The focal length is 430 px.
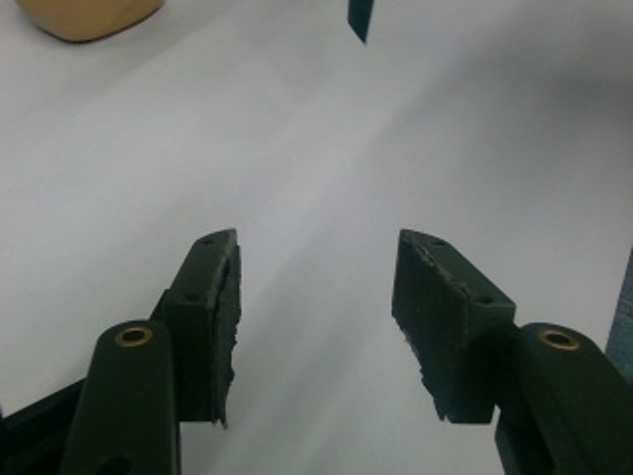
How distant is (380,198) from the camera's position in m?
0.215

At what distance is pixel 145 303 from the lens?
0.167 meters

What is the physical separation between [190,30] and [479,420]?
0.252 metres

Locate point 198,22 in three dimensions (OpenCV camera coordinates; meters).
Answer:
(-0.071, -0.129, 0.253)

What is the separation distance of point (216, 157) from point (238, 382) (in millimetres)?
108

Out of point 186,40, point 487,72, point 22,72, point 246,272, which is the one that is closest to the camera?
point 246,272

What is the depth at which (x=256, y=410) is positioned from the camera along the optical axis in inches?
6.19

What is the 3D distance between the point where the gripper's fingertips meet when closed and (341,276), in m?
0.078

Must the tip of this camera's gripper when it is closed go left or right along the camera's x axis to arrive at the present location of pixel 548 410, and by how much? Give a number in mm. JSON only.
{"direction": "right", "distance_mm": 31}

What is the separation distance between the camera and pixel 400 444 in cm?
16.3

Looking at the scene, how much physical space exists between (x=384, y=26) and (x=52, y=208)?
0.747ft

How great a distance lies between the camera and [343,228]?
203 millimetres

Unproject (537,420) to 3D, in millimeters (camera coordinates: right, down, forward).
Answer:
(31, 26, 63)

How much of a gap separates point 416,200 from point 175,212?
0.117 meters

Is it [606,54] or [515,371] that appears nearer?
[515,371]

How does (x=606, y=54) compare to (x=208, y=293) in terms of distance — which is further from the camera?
(x=606, y=54)

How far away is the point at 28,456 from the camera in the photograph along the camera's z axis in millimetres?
58

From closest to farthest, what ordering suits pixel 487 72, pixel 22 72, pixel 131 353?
1. pixel 131 353
2. pixel 22 72
3. pixel 487 72

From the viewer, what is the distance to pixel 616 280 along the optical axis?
22.0cm

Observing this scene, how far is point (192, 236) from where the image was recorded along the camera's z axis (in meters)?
0.185

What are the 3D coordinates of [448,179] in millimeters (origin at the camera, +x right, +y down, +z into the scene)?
(68, -30, 231)

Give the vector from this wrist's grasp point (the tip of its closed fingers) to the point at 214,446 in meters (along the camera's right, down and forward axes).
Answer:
(-0.036, 0.066, 0.035)

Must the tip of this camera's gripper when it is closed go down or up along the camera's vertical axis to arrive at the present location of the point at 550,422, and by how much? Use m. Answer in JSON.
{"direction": "down", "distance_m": 0.017}

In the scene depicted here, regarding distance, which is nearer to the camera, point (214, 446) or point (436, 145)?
point (214, 446)

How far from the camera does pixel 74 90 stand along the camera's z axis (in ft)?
0.692

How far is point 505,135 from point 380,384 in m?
0.165

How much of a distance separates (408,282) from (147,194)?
13.8cm
